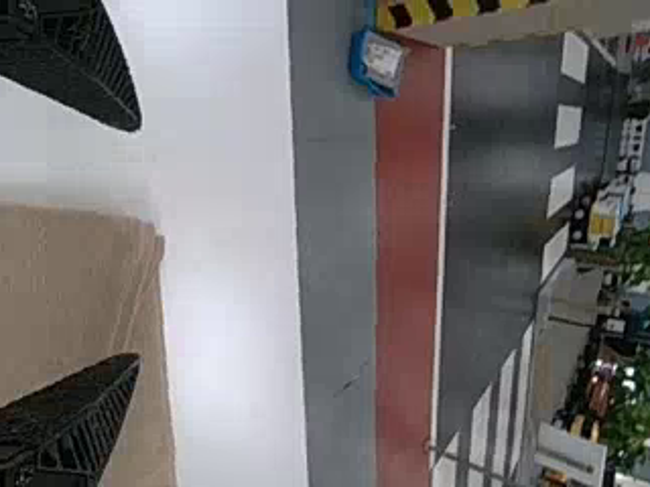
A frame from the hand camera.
Operator: what is distance of the point at column 319, row 423 to the camera
Robot: approx. 2.105 m
Operator: Locate the towel with one point.
Robot: column 35, row 293
Operator: Is the point at column 307, row 376 nearer the camera than the point at column 177, row 114 is?
Robot: nope
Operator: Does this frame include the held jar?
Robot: nope
